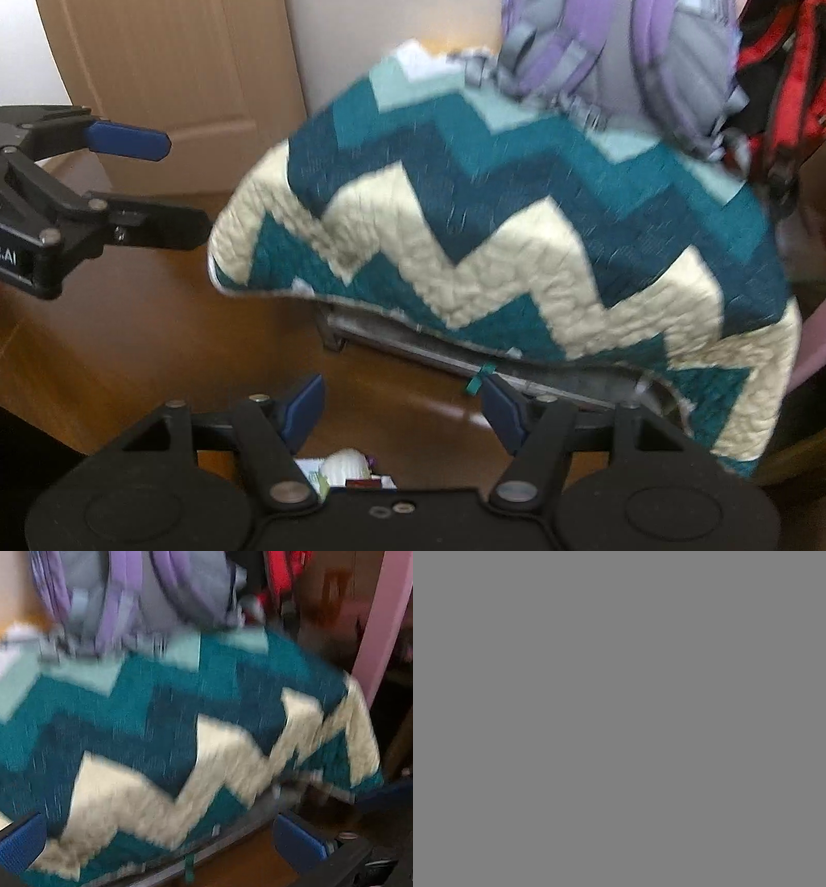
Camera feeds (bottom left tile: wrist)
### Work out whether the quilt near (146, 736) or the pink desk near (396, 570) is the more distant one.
The pink desk

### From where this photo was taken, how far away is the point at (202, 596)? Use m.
About 0.594 m

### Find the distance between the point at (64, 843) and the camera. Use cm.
About 33.5 cm

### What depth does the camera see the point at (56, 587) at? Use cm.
About 50.8 cm

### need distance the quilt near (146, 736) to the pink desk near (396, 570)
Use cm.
About 48.3 cm

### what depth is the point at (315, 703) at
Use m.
About 0.505 m

